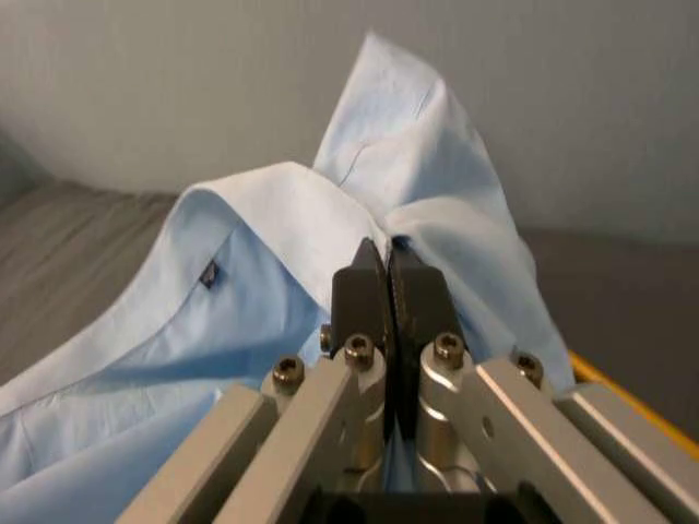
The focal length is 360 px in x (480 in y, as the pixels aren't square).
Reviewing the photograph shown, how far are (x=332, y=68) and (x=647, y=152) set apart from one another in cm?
36.2

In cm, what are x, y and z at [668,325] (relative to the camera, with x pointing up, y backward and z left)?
(-4.6, -34.7, -32.0)

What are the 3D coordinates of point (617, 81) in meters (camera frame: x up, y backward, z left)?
(0.134, -0.342, -0.265)

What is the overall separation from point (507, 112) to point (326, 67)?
0.231m

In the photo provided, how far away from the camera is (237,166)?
654 mm

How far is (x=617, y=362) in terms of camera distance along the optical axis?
340 mm

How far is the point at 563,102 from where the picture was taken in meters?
0.372

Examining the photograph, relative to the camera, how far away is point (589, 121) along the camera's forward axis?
371mm

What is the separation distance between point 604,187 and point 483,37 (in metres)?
0.190

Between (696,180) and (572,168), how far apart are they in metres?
0.109

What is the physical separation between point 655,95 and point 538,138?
10.2 centimetres

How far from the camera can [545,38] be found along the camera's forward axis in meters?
0.349

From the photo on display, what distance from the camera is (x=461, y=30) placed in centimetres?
37.8

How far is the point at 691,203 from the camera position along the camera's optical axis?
0.371 metres

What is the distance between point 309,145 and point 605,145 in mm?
380

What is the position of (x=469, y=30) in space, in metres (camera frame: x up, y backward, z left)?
(0.187, -0.374, -0.131)

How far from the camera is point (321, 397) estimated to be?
7.5cm

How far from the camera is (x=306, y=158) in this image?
1.864 feet
